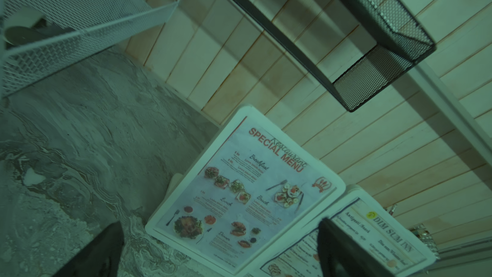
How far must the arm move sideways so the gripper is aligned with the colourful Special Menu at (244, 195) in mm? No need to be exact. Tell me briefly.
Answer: From here, 31 millimeters to the right.
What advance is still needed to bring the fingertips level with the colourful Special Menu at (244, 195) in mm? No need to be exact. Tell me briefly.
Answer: Still 124 millimeters.
